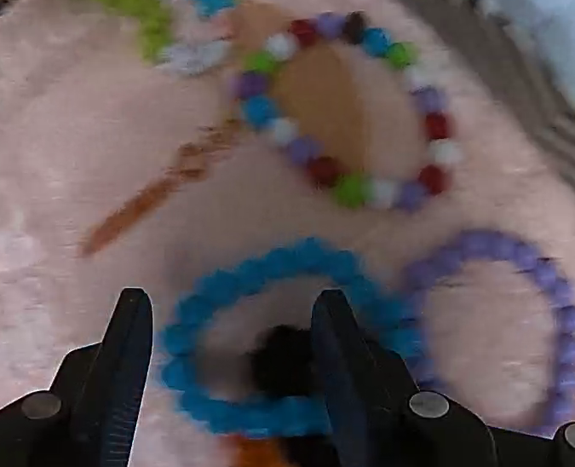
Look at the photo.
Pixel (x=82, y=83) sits 161 millimetres from the camera.
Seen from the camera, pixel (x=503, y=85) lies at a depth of 155 millimetres.
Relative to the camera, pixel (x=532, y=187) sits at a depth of 162 millimetres.
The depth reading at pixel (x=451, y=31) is 157 millimetres.
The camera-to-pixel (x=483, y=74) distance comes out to 160 millimetres.
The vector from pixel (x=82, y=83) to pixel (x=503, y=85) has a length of 139 millimetres.
